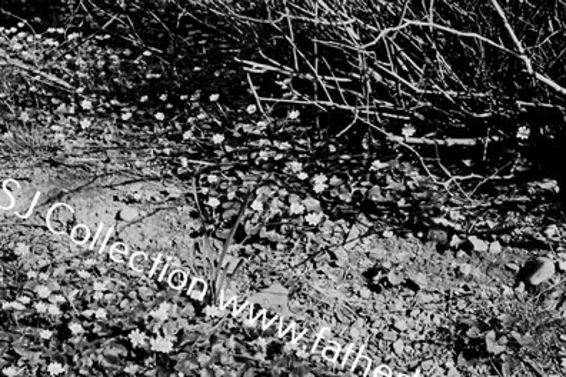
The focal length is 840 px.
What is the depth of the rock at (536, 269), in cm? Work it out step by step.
Edges: (518, 271), (555, 271)
Actual span: about 15.3 cm
Span in pixels = 555 - 518 = 37 px
Distance from the camera = focal length * actual span / span in pixels = 840 * 15.3 / 37 = 347.4 cm
